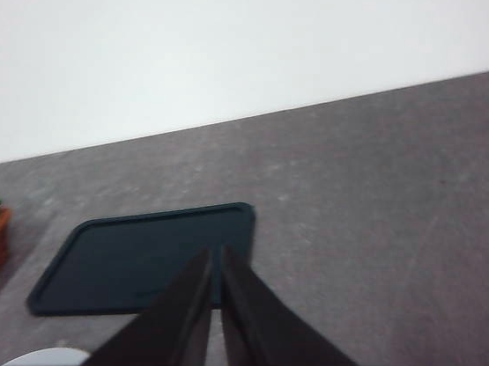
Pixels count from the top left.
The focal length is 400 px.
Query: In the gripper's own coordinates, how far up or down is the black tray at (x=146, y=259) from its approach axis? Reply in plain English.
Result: You'd move 210 millimeters down.
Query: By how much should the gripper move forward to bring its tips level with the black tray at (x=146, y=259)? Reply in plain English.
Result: Still 303 millimeters.
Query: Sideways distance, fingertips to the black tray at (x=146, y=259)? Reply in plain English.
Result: Close to 82 millimeters to the left.
